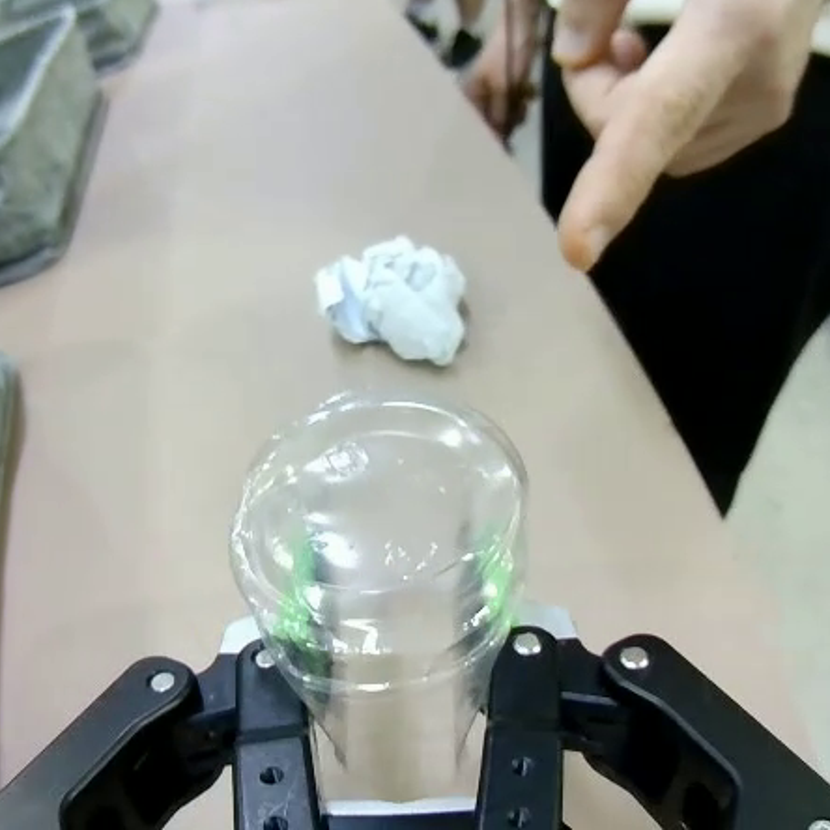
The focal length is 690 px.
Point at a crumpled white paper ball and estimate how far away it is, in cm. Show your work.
Location: (397, 298)
Endpoints: (318, 271), (463, 316)
Size in the image = sqrt((463 - 318)^2 + (316 - 271)^2) = 152 px
Real size ≈ 6.4 cm
Distance = focal length * real size / size in the image = 690 * 6.4 / 152 = 29.1 cm
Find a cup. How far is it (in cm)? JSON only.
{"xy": [378, 531], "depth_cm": 10.5}
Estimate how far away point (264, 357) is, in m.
0.298
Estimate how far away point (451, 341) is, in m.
0.273
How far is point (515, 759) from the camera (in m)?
0.083
